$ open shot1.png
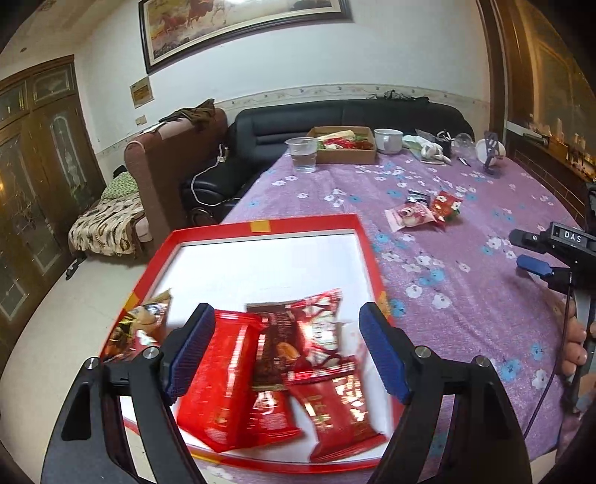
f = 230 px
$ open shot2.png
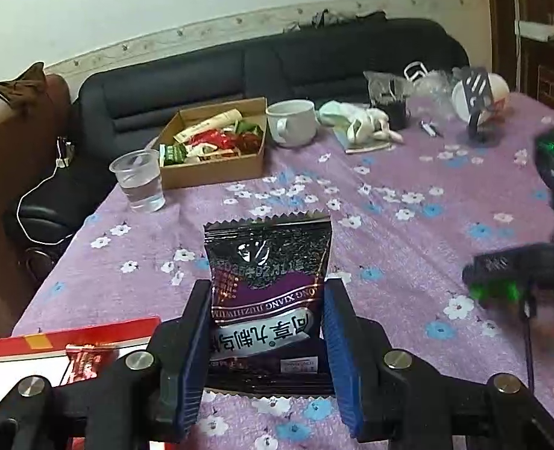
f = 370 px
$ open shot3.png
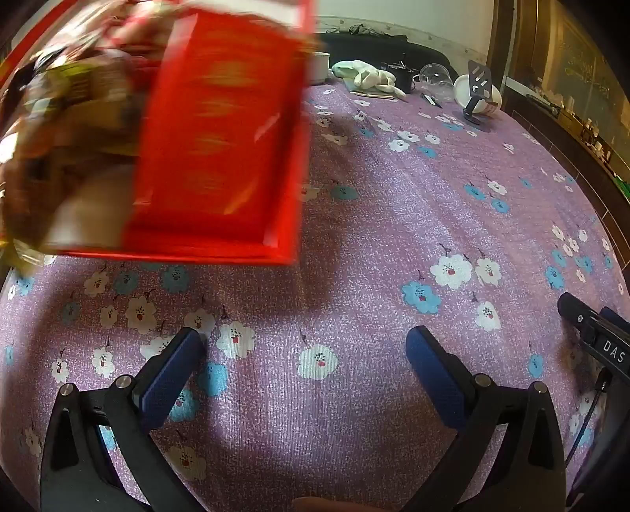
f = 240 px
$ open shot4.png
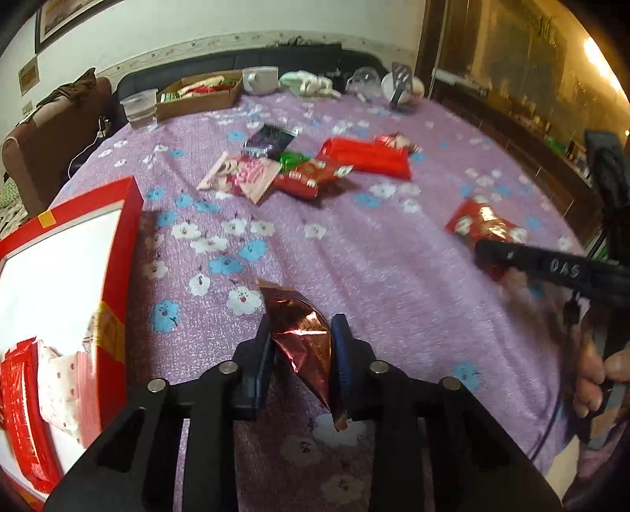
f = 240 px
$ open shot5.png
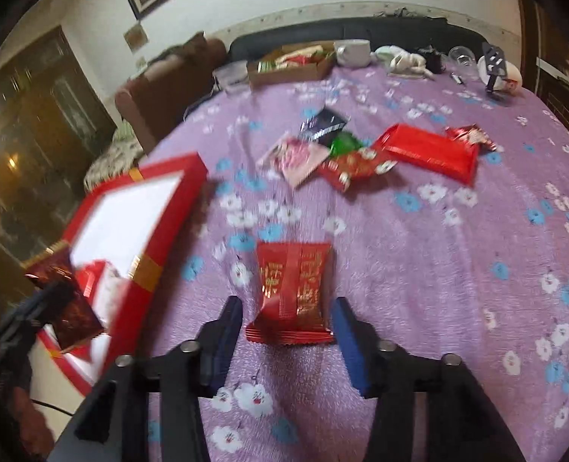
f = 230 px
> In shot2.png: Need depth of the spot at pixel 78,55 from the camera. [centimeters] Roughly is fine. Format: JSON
{"answer_cm": 159}
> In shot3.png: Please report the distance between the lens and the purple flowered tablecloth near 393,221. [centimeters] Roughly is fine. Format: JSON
{"answer_cm": 16}
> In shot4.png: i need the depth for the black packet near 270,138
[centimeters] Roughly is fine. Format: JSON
{"answer_cm": 22}
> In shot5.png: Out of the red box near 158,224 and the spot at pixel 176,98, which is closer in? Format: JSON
{"answer": "red box near 158,224"}
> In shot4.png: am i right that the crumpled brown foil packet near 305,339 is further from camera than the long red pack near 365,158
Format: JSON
{"answer": false}
